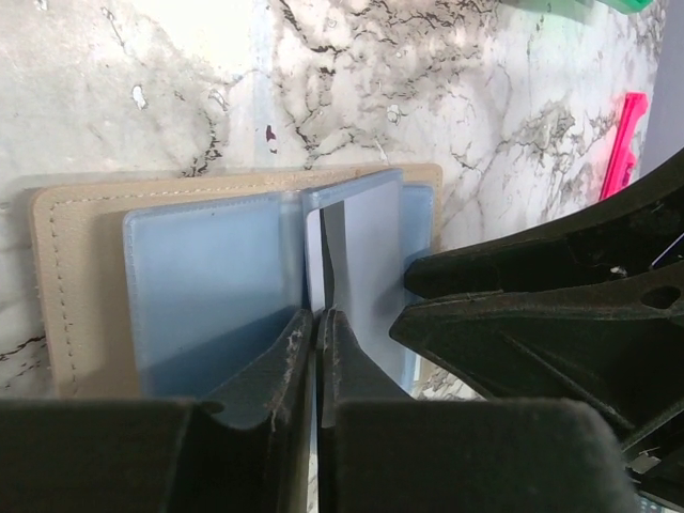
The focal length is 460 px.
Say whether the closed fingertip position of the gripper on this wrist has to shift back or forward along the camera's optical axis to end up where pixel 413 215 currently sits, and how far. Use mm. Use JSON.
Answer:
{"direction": "forward", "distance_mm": 39}

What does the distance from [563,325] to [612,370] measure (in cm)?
2.3

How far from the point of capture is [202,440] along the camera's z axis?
0.110ft

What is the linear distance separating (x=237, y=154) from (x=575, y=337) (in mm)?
117

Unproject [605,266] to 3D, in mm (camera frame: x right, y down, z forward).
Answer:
(97, 4, 169)

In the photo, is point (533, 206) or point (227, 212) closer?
point (227, 212)

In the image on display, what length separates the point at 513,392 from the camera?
0.16 metres

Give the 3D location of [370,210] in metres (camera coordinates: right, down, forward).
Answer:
(0.010, -0.016, 0.163)

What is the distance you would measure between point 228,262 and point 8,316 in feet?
0.16

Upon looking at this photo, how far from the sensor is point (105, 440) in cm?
3.2

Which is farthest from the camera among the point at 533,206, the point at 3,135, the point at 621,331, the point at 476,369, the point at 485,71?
the point at 533,206

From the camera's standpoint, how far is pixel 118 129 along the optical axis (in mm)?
103

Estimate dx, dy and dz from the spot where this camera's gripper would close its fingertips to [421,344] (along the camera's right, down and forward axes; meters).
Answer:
(0.035, 0.010, 0.013)

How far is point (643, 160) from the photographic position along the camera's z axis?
590mm

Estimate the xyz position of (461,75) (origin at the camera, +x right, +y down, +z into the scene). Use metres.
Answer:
(0.054, -0.082, 0.209)

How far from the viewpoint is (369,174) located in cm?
16.9

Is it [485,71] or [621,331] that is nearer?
[621,331]

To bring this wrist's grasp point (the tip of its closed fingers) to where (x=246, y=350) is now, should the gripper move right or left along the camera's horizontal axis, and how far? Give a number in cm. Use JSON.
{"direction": "left", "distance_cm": 2.0}

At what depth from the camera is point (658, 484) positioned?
349 mm

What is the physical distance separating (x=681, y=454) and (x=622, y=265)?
6.4cm

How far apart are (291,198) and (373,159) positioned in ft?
0.16

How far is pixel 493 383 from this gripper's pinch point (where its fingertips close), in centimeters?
6.6

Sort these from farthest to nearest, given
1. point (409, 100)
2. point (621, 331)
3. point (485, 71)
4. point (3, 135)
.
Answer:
1. point (485, 71)
2. point (409, 100)
3. point (621, 331)
4. point (3, 135)

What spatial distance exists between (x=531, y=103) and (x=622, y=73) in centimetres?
21.9

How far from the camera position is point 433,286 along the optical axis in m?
0.19

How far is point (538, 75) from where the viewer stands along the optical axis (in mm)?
275

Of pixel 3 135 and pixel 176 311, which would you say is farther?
pixel 176 311
